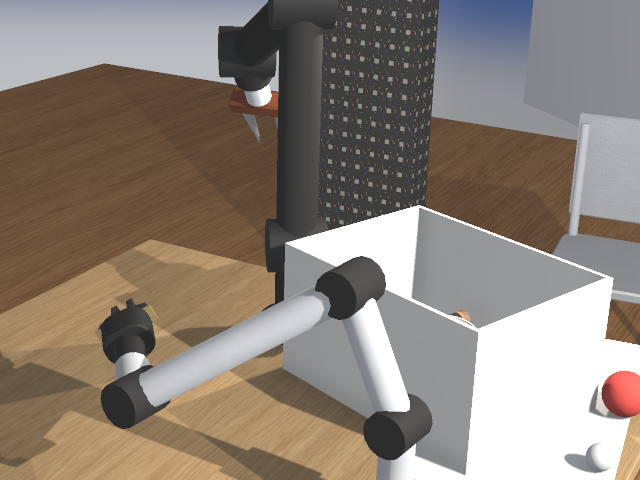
Operator: am i right that the ball seen at (622,393) is further from camera than the spot at pixel (409,295)
Write 1 for yes and 0 for no.
Robot: 0
Operator: Ranking the spot at pixel (378,414) and the spot at pixel (260,159) by distance from the camera, which comes out farther? Tell me briefly.
Robot: Probably the spot at pixel (260,159).
Operator: Straight-line distance, the spot at pixel (312,324) to the ball seen at (622,393)? Tell me briefly.
Robot: That's roughly 56cm.
Operator: Estimate the camera's range to the spot at pixel (312,324). Tell me briefly.
Robot: About 137cm from the camera.
Operator: How far apart are the spot at pixel (575,311) and the spot at pixel (378,414) in real space, point to point? Tell me briefly.
Robot: ~39cm
Operator: Which is further into the scene, the spot at pixel (621,307) or the spot at pixel (440,285)? Tell me briefly.
Robot: The spot at pixel (621,307) is deeper.
